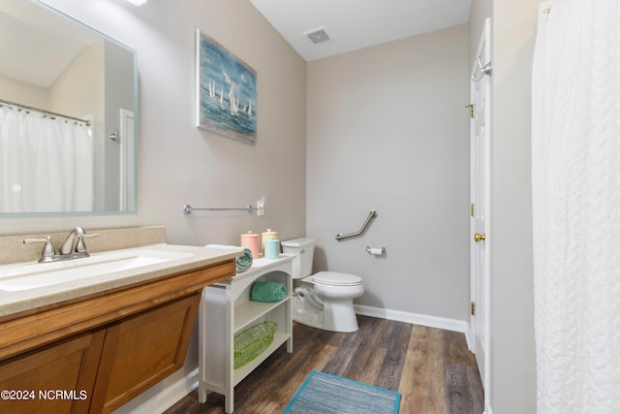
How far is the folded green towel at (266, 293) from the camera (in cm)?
189.4
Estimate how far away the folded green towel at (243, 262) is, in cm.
149.9
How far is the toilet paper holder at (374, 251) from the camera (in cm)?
263.9
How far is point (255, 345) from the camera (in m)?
1.746
